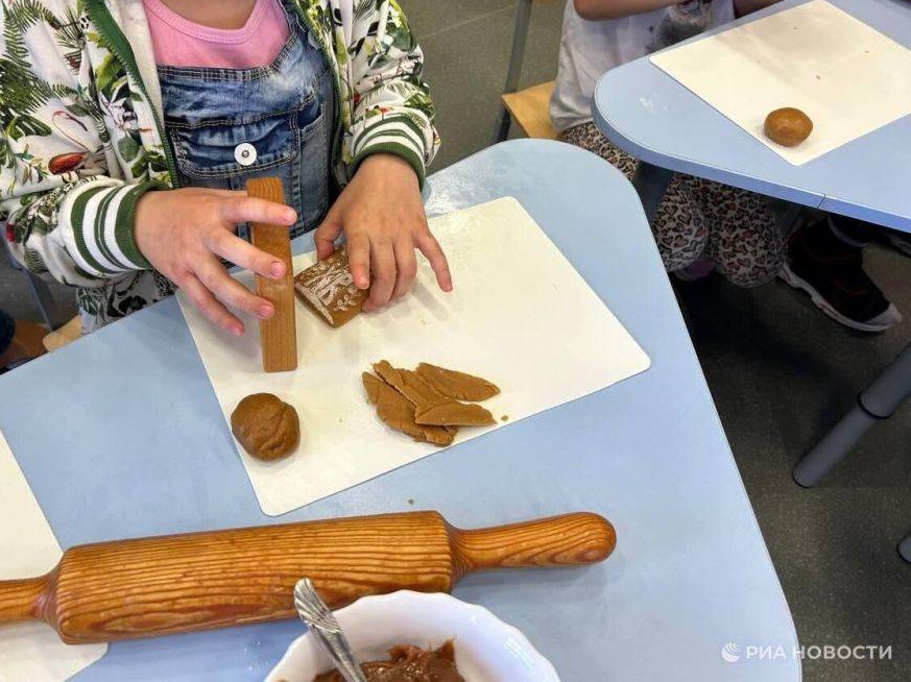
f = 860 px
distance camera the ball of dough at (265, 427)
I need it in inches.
~19.4 in

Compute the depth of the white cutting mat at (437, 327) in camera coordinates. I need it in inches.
~22.3 in

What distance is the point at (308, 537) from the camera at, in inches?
~17.2 in

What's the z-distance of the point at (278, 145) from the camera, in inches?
~25.4 in

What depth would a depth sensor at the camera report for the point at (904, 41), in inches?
~32.1 in

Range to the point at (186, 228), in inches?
~20.4 in

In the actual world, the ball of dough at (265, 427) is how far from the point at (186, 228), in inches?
~5.2 in

